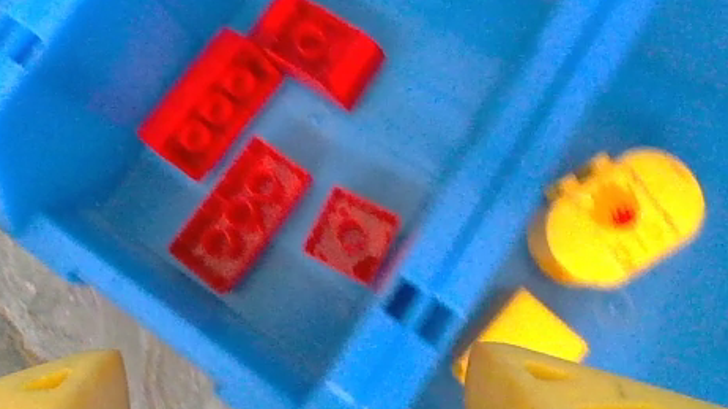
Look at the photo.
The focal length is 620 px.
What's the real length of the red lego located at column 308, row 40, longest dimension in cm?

around 5.8 cm

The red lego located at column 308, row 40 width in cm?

around 3.3 cm

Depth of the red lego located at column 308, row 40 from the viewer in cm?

around 28.2 cm

